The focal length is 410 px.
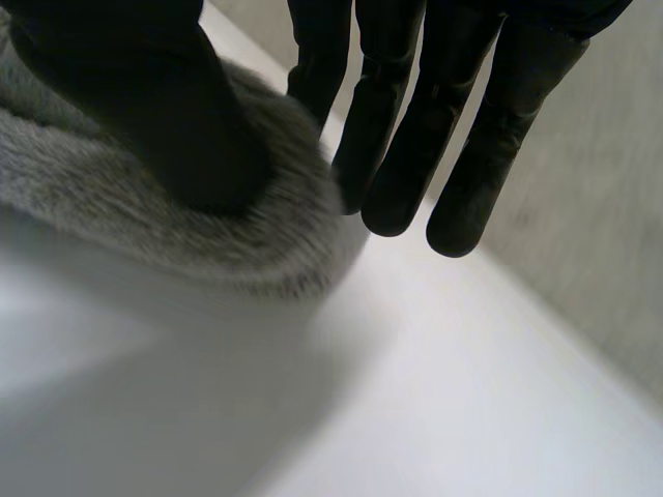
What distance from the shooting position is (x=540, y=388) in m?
0.397

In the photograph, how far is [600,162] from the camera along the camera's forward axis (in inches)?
20.05

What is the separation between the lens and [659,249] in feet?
1.597

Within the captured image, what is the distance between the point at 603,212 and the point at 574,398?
239 millimetres

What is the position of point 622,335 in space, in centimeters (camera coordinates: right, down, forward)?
(37.4, 11.6, 51.3)

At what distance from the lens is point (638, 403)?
1.620 feet

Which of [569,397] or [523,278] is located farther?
[523,278]

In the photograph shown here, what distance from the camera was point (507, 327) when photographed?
45.1cm

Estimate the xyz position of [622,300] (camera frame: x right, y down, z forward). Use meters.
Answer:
(0.371, 0.070, 0.510)

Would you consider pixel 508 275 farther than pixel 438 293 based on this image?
Yes

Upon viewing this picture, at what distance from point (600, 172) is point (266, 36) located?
1.940 feet

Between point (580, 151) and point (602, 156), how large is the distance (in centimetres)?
2.5

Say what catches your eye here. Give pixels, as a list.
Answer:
- towel (155,250)

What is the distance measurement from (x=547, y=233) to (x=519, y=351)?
19.8 centimetres

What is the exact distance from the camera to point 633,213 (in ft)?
1.630

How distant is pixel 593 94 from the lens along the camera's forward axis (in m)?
0.507

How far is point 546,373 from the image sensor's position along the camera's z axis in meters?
0.425
